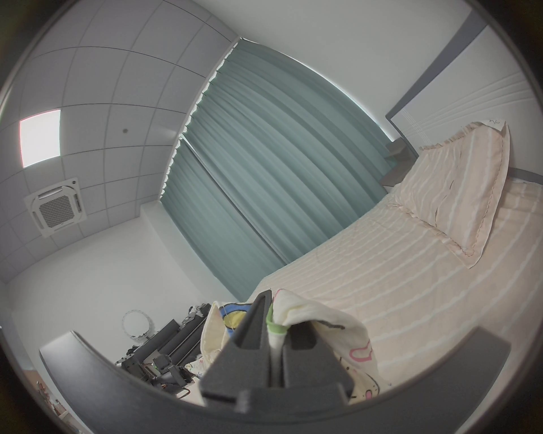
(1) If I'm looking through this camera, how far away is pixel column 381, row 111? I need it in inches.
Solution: 31 inches
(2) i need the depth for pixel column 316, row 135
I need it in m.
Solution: 1.29 metres
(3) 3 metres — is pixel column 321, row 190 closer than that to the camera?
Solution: Yes
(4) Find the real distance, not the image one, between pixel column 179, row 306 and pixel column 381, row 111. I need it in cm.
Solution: 376 centimetres
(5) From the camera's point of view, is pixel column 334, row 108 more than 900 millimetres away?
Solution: Yes
